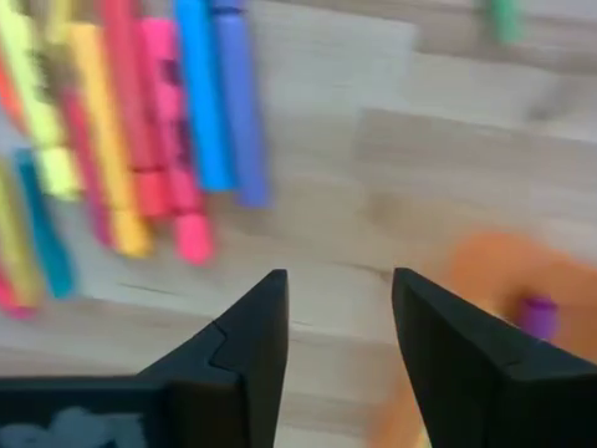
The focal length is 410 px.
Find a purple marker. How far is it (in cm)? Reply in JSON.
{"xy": [235, 55], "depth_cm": 19.5}
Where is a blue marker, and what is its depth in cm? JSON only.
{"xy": [210, 97], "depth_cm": 19.9}
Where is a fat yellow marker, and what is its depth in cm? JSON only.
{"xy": [1, 200], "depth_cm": 22.6}
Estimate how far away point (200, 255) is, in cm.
22.1
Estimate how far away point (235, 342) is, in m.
0.068
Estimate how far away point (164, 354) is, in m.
0.250
